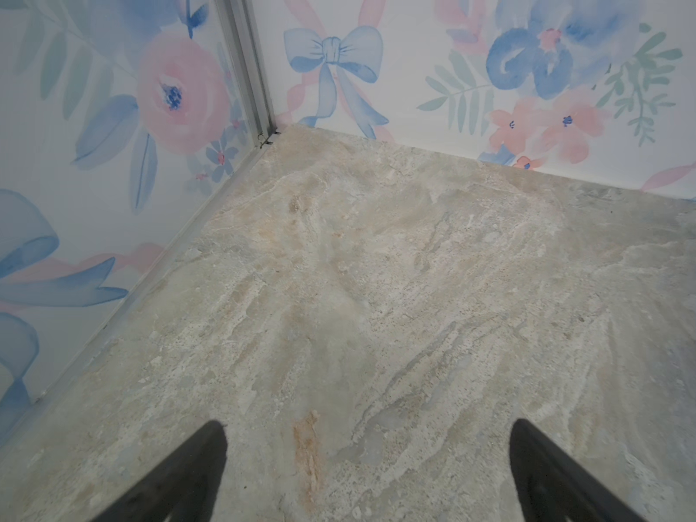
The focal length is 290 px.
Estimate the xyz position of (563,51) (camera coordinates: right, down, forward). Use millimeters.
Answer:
(258, -234, 329)

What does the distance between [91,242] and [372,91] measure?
1.250 feet

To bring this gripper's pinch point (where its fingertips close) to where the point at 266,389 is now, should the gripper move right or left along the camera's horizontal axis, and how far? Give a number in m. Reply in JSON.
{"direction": "left", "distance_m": 0.072}

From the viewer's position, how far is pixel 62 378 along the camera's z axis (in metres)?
0.296

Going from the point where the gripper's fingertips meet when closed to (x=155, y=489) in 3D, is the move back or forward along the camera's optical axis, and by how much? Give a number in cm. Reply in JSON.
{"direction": "back", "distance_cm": 2.6}

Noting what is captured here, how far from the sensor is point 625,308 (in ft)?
0.875

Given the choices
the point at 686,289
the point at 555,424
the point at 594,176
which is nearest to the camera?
the point at 555,424

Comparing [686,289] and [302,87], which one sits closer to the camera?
[686,289]

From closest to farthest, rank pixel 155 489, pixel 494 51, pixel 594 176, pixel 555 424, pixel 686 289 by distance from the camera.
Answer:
pixel 155 489, pixel 555 424, pixel 686 289, pixel 494 51, pixel 594 176

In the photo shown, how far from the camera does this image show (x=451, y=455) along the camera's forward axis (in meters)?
0.206

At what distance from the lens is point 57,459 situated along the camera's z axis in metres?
0.220

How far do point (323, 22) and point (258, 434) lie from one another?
45.4 centimetres

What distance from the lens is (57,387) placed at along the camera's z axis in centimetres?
29.2

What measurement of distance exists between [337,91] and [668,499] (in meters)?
0.534

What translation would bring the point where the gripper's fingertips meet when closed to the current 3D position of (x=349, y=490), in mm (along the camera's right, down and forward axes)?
(-6, 96, 104)

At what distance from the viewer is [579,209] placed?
0.350 m

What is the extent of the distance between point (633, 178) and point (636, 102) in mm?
105

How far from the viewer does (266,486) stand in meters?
0.203

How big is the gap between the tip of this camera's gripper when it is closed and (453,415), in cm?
16.0

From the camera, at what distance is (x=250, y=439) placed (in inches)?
8.66

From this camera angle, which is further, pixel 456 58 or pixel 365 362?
pixel 456 58

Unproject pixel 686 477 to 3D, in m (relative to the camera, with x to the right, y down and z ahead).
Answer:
(0.242, 0.145, 0.189)

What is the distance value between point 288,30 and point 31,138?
31.8 centimetres

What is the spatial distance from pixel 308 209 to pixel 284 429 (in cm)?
22.8

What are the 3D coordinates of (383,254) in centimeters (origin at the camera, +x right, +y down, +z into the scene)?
(4.0, -0.7, 31.9)

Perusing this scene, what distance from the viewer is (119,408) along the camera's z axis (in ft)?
0.782

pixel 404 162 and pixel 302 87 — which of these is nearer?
pixel 404 162
